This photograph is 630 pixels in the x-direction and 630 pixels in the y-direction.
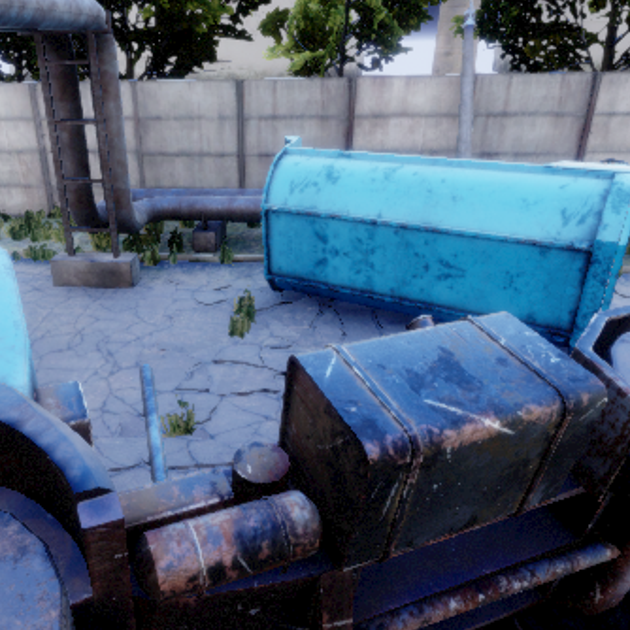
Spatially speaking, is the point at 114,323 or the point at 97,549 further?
the point at 114,323

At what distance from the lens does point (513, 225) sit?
917cm

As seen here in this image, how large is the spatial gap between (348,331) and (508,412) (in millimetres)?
7791

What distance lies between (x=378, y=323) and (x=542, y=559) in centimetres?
705

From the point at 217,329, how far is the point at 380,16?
13.8m

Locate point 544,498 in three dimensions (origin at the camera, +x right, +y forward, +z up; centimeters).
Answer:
(126, 351, -104)

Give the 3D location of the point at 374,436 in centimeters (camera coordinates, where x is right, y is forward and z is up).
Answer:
(24, 264, -53)

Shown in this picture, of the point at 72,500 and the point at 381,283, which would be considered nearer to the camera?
the point at 72,500

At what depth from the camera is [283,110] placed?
16267 millimetres

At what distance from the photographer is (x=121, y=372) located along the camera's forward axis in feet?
29.8

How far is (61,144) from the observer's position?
11983 mm

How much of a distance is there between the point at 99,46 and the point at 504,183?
7671 mm

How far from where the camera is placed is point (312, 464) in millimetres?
3172

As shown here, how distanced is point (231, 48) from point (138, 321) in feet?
238

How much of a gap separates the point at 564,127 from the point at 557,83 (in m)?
1.07

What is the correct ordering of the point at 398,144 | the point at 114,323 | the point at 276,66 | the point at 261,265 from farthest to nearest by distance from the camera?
the point at 276,66
the point at 398,144
the point at 261,265
the point at 114,323

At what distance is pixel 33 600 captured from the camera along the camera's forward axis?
6.51 ft

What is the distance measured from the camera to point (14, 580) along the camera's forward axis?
204 cm

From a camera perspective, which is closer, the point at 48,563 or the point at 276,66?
the point at 48,563

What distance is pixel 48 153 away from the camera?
1690cm

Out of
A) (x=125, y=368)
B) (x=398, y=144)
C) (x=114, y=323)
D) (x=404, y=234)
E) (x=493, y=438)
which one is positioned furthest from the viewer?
(x=398, y=144)

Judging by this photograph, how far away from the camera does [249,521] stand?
111 inches

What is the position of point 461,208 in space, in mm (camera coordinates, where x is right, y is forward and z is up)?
(2109, 9506, 1551)
